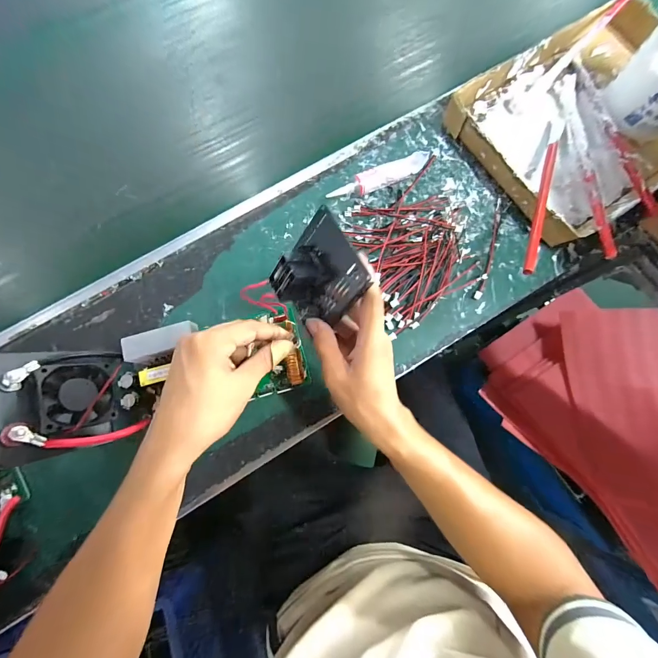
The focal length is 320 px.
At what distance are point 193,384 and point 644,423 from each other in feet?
3.525

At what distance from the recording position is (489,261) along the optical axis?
15.16 inches

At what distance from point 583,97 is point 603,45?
0.355 feet

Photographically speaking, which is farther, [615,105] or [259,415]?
[615,105]

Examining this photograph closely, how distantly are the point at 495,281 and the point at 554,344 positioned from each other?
59.1 centimetres

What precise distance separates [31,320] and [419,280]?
1.523ft

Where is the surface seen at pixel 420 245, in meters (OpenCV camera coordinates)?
(0.109, -0.100, 0.378)

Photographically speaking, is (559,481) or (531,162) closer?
(531,162)

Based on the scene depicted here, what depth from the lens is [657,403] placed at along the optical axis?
77.1 centimetres

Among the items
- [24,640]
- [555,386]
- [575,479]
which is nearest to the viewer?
[24,640]

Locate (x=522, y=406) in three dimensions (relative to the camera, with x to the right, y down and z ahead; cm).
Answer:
(48.2, 19.3, 78.9)

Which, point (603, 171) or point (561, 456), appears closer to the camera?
point (603, 171)

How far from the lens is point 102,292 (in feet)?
1.275

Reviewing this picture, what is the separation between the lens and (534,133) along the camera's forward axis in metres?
0.422

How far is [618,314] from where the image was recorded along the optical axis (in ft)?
2.731

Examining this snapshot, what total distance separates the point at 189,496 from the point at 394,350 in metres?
0.271

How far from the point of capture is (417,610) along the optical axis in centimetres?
33.4

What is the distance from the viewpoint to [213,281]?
1.253 ft

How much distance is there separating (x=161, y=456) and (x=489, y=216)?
0.433m

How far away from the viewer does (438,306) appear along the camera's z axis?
0.374 meters

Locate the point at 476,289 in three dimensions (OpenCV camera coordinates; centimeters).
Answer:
(17.6, -4.8, 37.8)

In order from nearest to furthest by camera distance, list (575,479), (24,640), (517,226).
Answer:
(24,640)
(517,226)
(575,479)

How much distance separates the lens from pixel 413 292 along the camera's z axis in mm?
370
